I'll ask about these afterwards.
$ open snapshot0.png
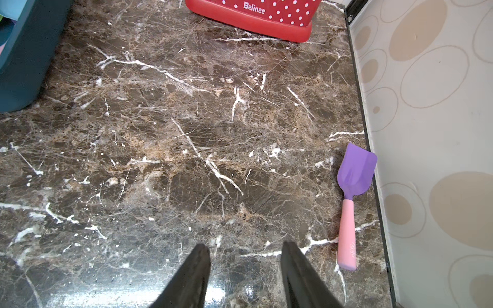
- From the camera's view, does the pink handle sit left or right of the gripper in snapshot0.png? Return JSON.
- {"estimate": "right"}
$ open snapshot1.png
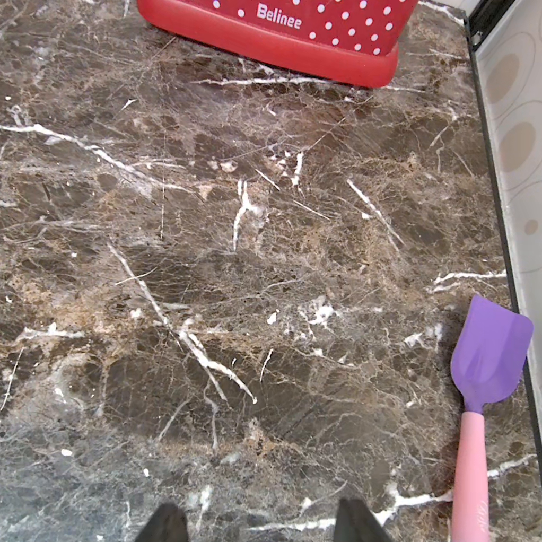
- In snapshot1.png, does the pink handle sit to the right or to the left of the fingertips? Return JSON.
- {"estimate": "right"}
